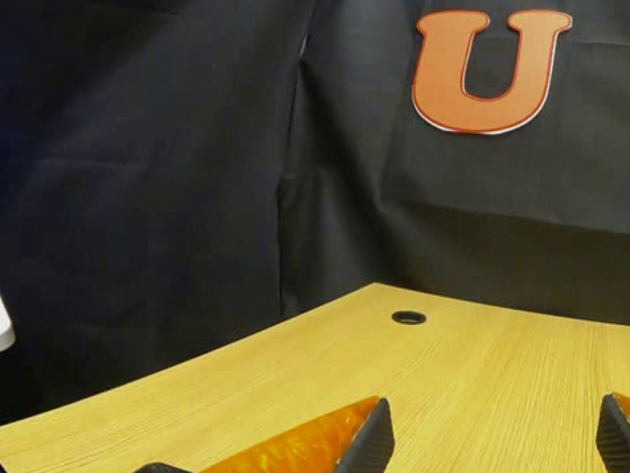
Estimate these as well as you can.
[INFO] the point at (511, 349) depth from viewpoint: 46.7 cm
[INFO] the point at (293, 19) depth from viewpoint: 76.6 cm
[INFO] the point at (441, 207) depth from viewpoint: 70.0 cm
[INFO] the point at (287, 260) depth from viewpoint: 86.7 cm
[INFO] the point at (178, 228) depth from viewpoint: 72.3 cm
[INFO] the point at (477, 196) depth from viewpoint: 66.1 cm
